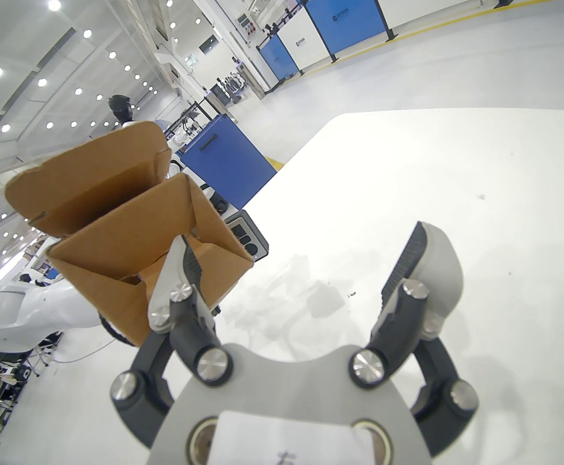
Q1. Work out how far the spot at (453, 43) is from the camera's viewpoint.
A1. 1.85 metres.

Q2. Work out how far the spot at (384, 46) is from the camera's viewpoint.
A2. 2.89 metres.

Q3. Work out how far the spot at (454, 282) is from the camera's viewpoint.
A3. 0.07 metres.

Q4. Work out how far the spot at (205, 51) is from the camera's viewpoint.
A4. 5.44 metres.

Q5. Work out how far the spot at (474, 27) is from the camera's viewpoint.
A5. 1.80 metres.

